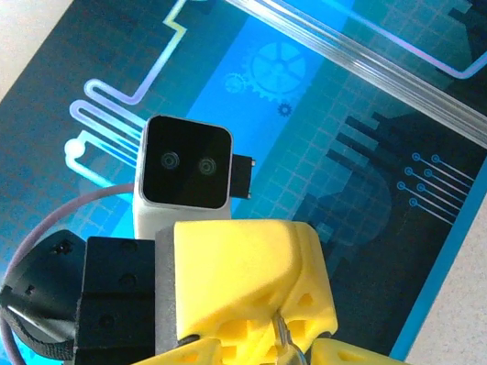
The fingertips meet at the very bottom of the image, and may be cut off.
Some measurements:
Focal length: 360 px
Under 2 centimetres from my fingertips to the key at pixel (x=284, y=359)? -> yes
